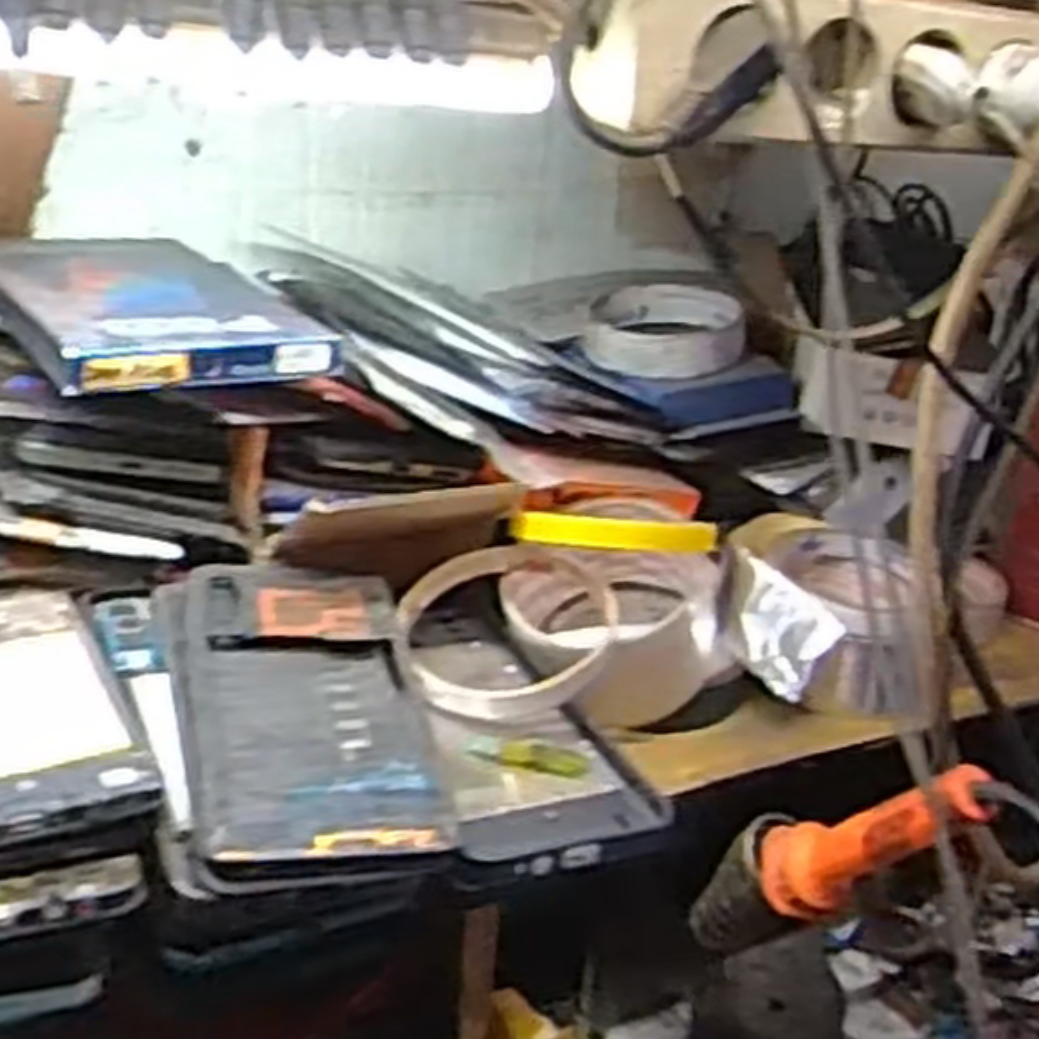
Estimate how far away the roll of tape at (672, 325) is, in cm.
68.4
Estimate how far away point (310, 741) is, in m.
0.434
